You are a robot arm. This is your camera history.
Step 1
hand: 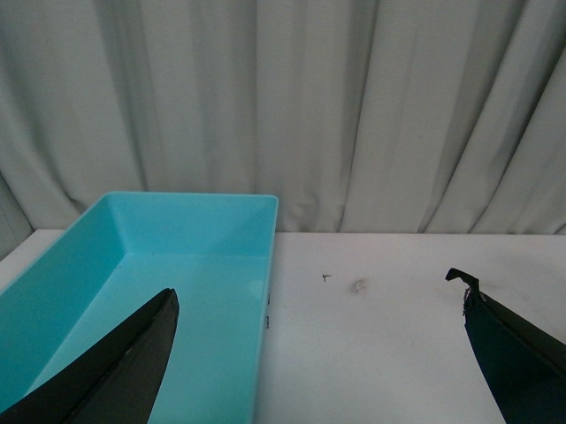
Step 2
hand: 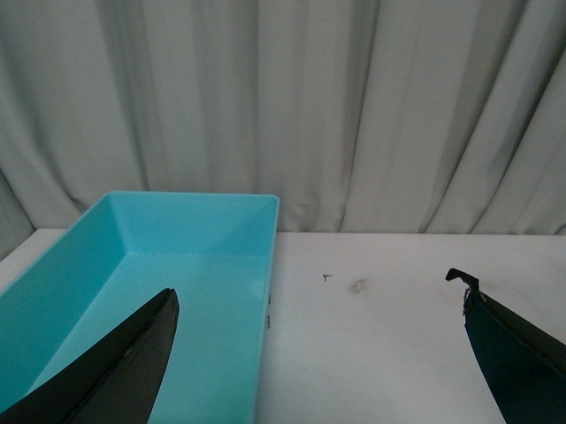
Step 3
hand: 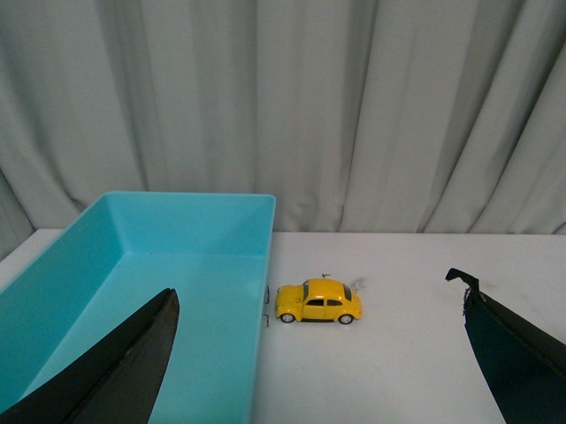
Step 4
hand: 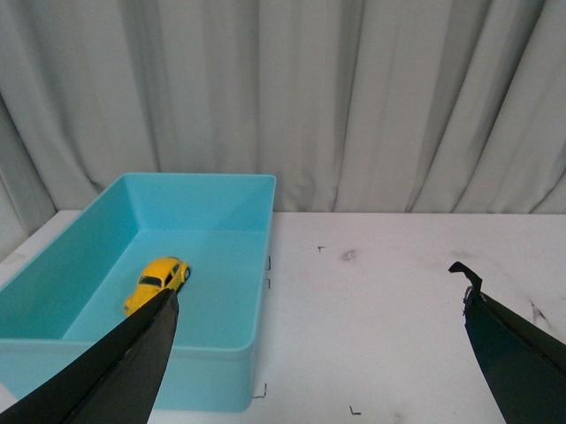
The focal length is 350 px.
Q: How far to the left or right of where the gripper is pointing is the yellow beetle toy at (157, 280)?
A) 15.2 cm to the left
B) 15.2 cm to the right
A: A
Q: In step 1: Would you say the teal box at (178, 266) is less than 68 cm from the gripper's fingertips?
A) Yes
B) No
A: A
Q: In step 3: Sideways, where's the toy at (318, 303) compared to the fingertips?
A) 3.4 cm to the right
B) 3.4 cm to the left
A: A
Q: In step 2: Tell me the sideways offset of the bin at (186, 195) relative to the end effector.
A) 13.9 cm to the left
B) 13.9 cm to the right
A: A
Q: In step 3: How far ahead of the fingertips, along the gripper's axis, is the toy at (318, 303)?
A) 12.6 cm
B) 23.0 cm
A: B
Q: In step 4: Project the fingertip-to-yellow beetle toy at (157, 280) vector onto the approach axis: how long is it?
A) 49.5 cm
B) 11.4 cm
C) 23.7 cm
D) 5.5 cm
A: C
